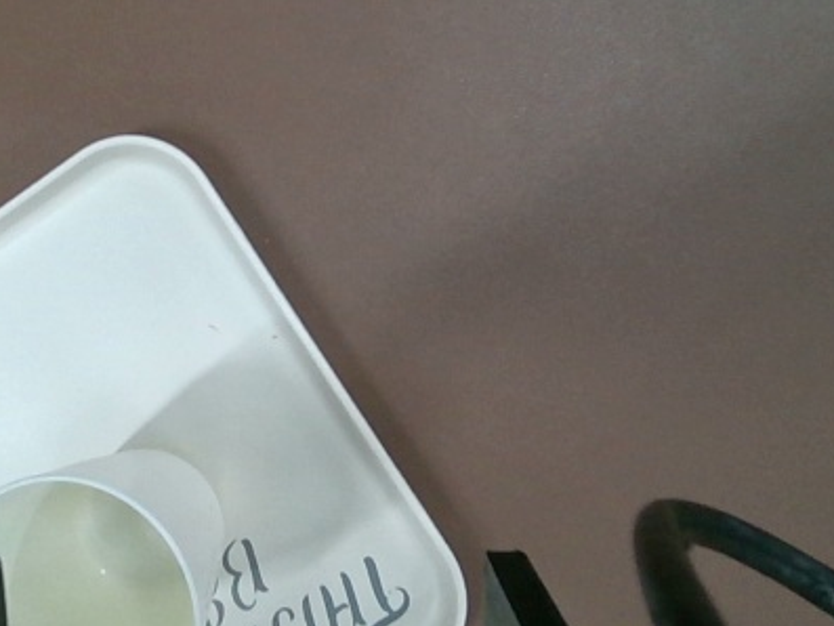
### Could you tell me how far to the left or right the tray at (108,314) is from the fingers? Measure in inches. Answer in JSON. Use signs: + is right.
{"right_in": -2.3}

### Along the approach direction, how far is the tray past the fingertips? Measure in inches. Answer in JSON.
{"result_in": 5.5}

